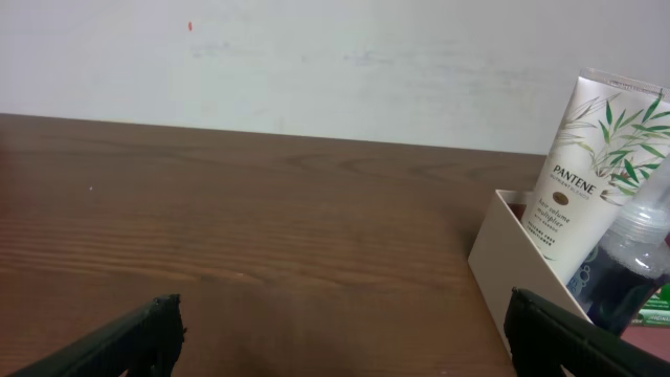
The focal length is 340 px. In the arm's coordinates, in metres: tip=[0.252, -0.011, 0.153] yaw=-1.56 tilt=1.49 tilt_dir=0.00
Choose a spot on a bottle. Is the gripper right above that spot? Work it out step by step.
Bottle: pixel (622, 272)
Going straight down, the gripper lands: below the picture
Gap right in the picture ≈ 0.215 m
Gap up in the picture ≈ 0.114 m
Picture right, in the arm's axes = (cos(yaw), sin(yaw)) = (cos(-1.56), sin(-1.56)) = (0.011, -1.000)
Picture up, in the arm's axes = (-sin(yaw), cos(yaw)) = (1.000, 0.011)
Move = gap right × picture right + gap up × picture up = 0.215 × (0.011, -1.000) + 0.114 × (1.000, 0.011) = (0.116, -0.214) m
New position = tip + move = (0.252, -0.011) + (0.116, -0.214) = (0.368, -0.225) m
Length of the move = √(0.116² + (-0.214)²) = 0.243 m
Lined up (within 0.02 m)? 0.243 ≥ 0.02, so no
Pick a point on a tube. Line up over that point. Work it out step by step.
Tube: pixel (610, 148)
Going straight down, the gripper lands: below the picture
Gap right in the picture ≈ 0.175 m
Gap up in the picture ≈ 0.136 m
Picture right, in the arm's axes = (cos(yaw), sin(yaw)) = (cos(-1.56), sin(-1.56)) = (0.011, -1.000)
Picture up, in the arm's axes = (-sin(yaw), cos(yaw)) = (1.000, 0.011)
Move = gap right × picture right + gap up × picture up = 0.175 × (0.011, -1.000) + 0.136 × (1.000, 0.011) = (0.138, -0.174) m
New position = tip + move = (0.252, -0.011) + (0.138, -0.174) = (0.390, -0.185) m
Length of the move = √(0.138² + (-0.174)²) = 0.222 m
Lined up already (within 0.02 m)? 0.222 ≥ 0.02, so no
